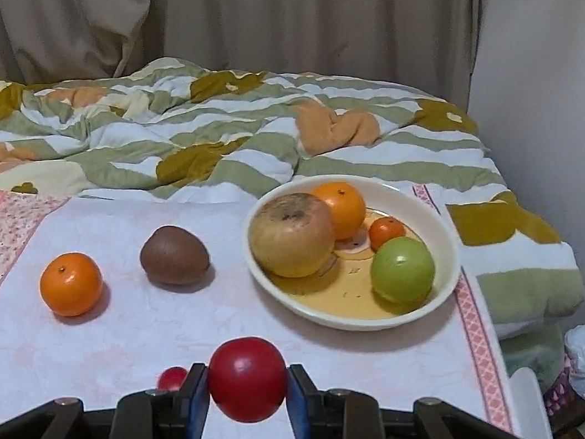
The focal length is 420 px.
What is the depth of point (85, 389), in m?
0.30
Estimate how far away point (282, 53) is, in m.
1.34
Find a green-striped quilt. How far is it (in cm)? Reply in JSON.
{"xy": [176, 131], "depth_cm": 100.0}
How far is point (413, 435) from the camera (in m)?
0.09
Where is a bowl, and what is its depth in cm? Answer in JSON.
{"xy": [336, 298], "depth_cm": 35.1}
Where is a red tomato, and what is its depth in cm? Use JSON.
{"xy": [247, 371], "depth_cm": 13.4}
